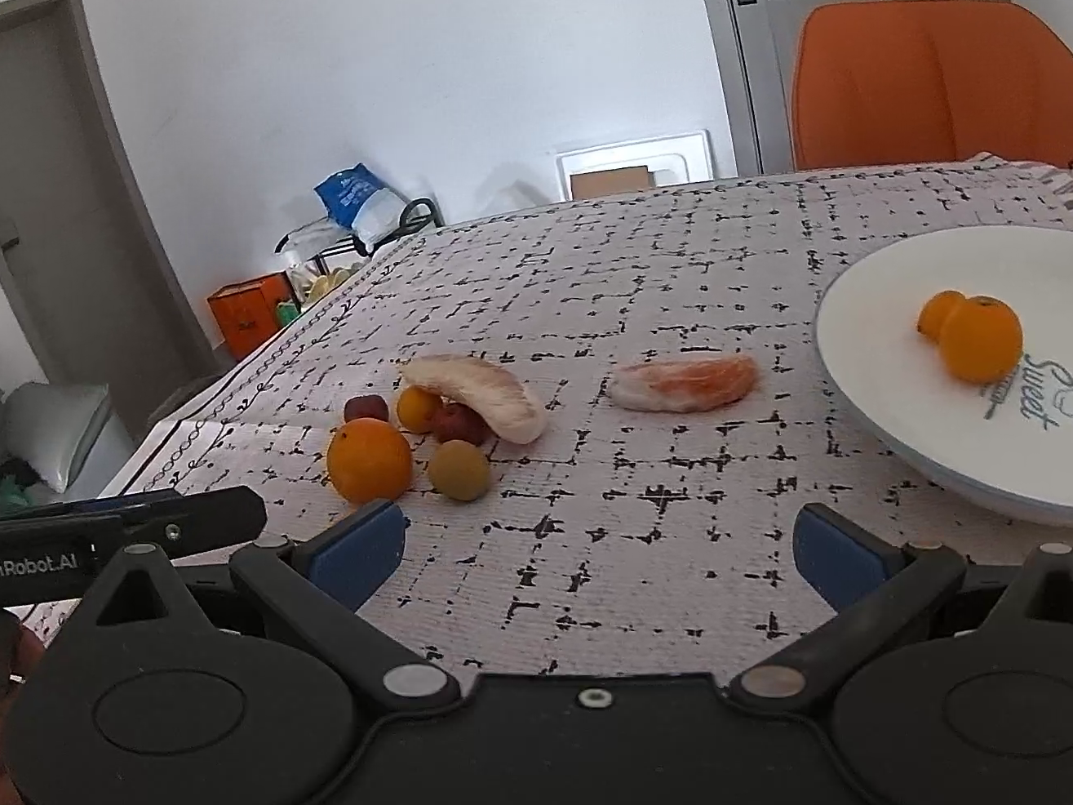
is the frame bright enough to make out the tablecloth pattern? Yes, it's lit well enough that the dark pattern on the tablecloth shows clearly.
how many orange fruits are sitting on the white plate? There are two orange fruits on the plate.
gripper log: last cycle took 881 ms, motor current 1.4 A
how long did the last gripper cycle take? The last cycle took 881 ms.
Tell me if the peeled citrus segment near <685, 382> would slide into a 4 cm opening without touching the sides. Write 1 for yes and 0 for no. 1
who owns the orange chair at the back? I can't tell who owns the chair from a photo.
